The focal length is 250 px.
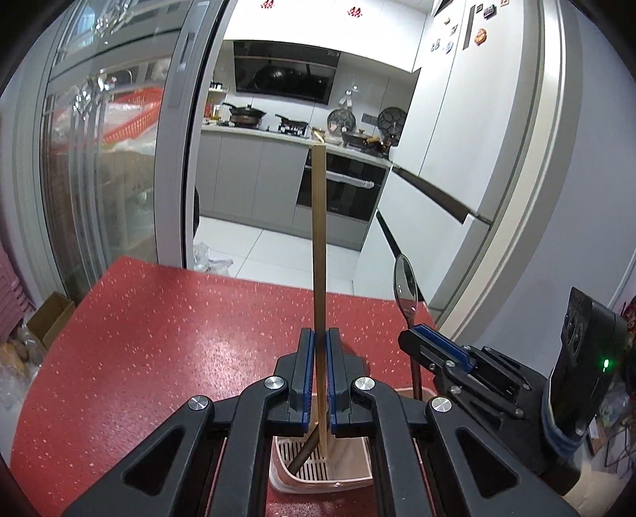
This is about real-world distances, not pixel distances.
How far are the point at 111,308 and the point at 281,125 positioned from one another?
189.2 cm

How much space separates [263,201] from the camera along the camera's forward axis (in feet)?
6.087

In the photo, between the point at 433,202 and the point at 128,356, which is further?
the point at 433,202

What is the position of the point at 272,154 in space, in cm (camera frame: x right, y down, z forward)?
(-35.7, -87.0, 165.4)

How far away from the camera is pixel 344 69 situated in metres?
1.628

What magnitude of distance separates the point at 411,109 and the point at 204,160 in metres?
1.561

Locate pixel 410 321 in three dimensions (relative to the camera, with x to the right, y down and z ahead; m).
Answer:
(0.071, 0.039, 0.184)

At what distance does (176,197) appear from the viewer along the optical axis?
1.308ft

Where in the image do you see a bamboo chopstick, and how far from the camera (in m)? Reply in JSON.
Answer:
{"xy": [318, 247], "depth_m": 0.104}

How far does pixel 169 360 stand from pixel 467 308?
56.7 centimetres

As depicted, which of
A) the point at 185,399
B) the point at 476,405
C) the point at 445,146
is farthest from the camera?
the point at 445,146

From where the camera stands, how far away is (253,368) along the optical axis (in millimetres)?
335

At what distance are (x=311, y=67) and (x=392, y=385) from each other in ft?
7.512

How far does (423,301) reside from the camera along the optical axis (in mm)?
659

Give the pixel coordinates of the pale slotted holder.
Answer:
[318, 469]

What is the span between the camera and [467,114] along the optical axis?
519mm

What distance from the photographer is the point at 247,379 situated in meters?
0.315

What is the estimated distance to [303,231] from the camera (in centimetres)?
197.8

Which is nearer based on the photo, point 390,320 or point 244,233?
point 390,320
